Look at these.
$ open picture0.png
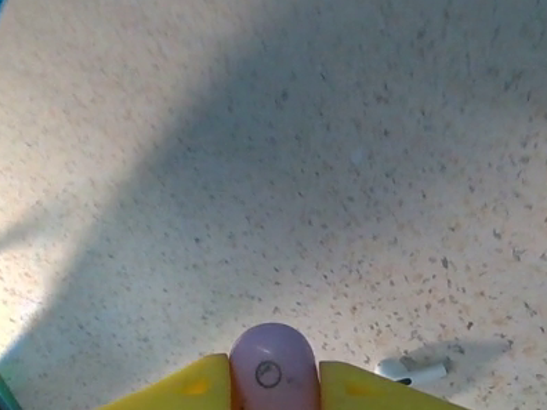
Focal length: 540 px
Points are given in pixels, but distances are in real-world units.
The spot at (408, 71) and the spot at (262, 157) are 0.10 metres apart.
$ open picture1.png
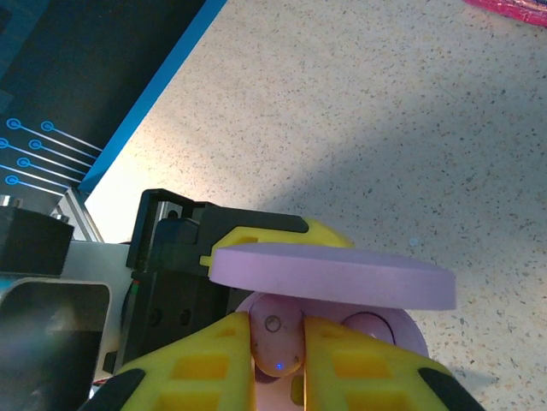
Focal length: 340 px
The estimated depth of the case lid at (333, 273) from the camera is 0.07 metres.
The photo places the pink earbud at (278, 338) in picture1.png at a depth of 0.08 metres.
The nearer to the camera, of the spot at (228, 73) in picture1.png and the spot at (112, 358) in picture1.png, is the spot at (112, 358) in picture1.png.
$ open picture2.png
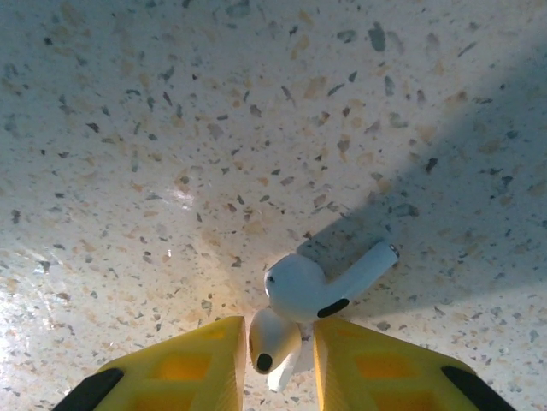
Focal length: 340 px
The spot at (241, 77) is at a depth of 0.07 metres.
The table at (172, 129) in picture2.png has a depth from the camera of 0.07 metres.
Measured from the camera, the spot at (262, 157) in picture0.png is 0.32 metres away.
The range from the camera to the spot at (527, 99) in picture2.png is 0.07 metres.
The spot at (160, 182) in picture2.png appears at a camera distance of 0.08 metres.
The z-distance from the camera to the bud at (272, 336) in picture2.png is 0.09 metres.
